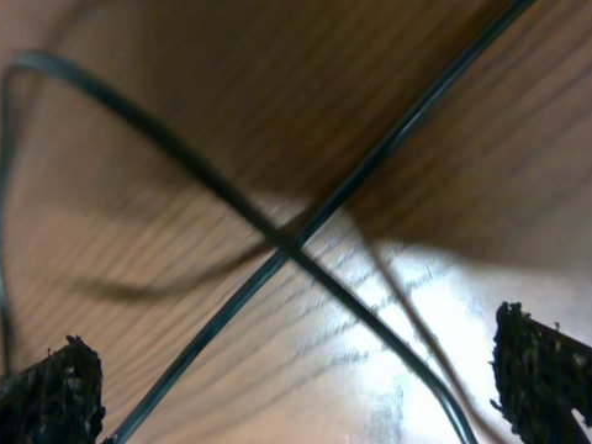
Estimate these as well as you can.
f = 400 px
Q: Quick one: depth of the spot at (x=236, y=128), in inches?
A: about 5.1 inches
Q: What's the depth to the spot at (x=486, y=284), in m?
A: about 0.126 metres
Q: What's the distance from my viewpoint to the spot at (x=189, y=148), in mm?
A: about 133 millimetres
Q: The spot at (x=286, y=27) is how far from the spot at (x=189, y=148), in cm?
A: about 4.9 centimetres
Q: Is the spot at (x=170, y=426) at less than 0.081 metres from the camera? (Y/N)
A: N
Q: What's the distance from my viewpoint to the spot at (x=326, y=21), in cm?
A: about 11.6 centimetres
